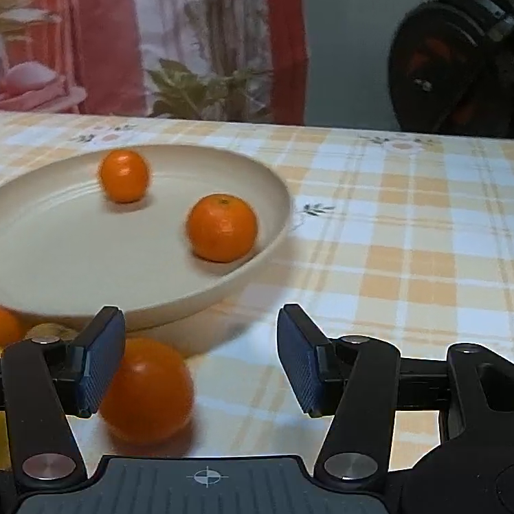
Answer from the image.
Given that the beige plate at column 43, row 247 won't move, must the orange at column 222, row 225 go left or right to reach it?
left
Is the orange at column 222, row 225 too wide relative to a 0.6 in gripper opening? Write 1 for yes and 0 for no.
1
